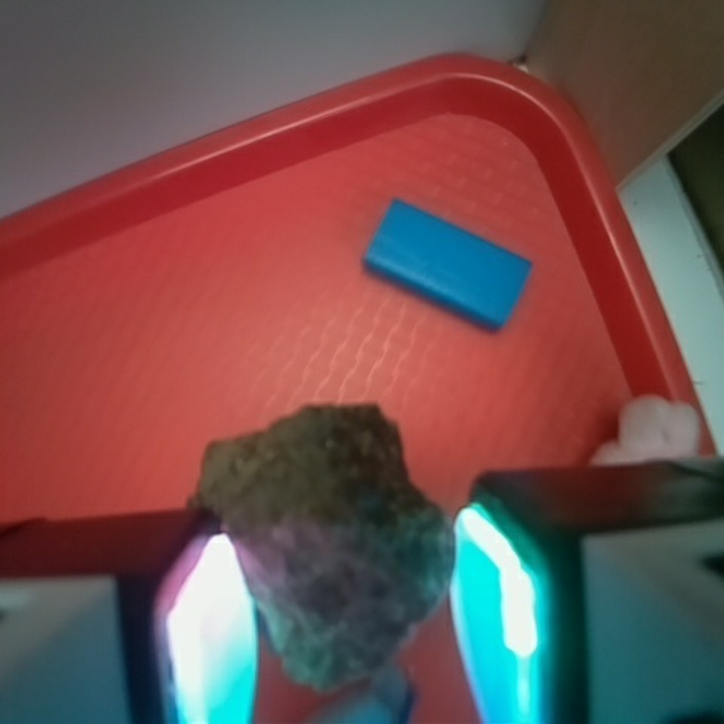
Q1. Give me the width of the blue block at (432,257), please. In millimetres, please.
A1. approx. 31 millimetres

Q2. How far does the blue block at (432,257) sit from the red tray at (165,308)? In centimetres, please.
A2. approx. 11.7 centimetres

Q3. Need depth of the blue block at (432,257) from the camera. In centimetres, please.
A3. approx. 20.1 centimetres

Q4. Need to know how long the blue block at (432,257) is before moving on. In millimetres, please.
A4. approx. 63 millimetres

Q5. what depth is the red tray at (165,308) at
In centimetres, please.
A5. approx. 21.7 centimetres

